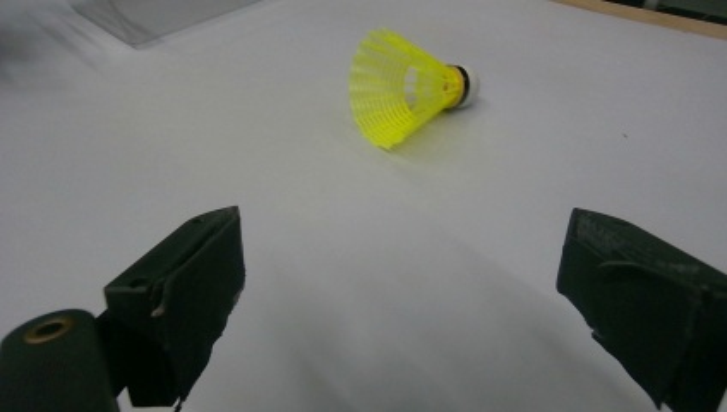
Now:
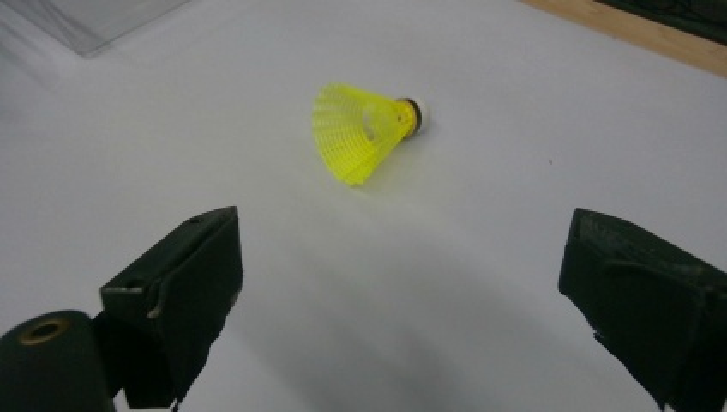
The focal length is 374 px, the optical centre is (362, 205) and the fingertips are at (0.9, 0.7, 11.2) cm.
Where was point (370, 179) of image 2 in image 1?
[408, 147]
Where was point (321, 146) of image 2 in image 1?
[357, 113]
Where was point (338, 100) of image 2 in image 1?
[378, 61]
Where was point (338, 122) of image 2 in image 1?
[377, 90]
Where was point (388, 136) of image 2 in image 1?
[430, 106]
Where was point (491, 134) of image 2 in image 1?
[548, 111]
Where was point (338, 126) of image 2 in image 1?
[377, 93]
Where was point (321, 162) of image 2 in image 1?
[356, 131]
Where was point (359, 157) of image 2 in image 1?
[397, 123]
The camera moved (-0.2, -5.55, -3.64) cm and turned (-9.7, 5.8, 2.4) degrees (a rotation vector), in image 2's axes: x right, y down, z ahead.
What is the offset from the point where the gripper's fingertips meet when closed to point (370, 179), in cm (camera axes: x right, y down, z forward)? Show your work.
In image 1: (408, 147)
Lens distortion: small
With the camera's turn undone = (408, 147) rotated by (9.7, -5.8, -2.4) degrees = (367, 79)
Parallax in y = 79 - 179 = -100 px
Pixels from centre = 79 - 205 = -126 px
Depth = (focal length * move down - pixels from centre * move ahead) / parallax = (374 * (-5.55) - (-126) * (-3.64)) / (-100) = (-2075.7 - 458.64) / (-100) = -2534.34 / (-100) = 25.3 cm
Right of the camera = (x - centre x) * depth / focal length = (370 - 362) * 25.3 / 374 = 0.5 cm
Down from the camera = (y - centre y) * depth / focal length = (179 - 205) * 25.3 / 374 = -1.8 cm
From the fingertips = (right, down, depth) - fingertips = (0.5, -1.8, 25.3) - (0.9, 0.7, 11.2) = (-0.4, -2.5, 14.1) cm
Between the fingers? no
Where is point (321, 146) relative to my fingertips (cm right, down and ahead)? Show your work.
In image 1: (357, 113)
Lens distortion: small
With the camera's turn undone = (357, 113) rotated by (9.7, -5.8, -2.4) degrees = (312, 42)
Parallax in y = 42 - 146 = -104 px
Pixels from centre = 42 - 205 = -163 px
Depth = (focal length * move down - pixels from centre * move ahead) / parallax = (374 * (-5.55) - (-163) * (-3.64)) / (-104) = (-2075.7 - 593.32) / (-104) = -2669.02 / (-104) = 25.7 cm
Right of the camera = (x - centre x) * depth / focal length = (321 - 362) * 25.7 / 374 = -2.8 cm
Down from the camera = (y - centre y) * depth / focal length = (146 - 205) * 25.7 / 374 = -4.1 cm
From the fingertips = (right, down, depth) - fingertips = (-2.8, -4.1, 25.7) - (0.9, 0.7, 11.2) = (-3.7, -4.8, 14.5) cm
Between the fingers? no
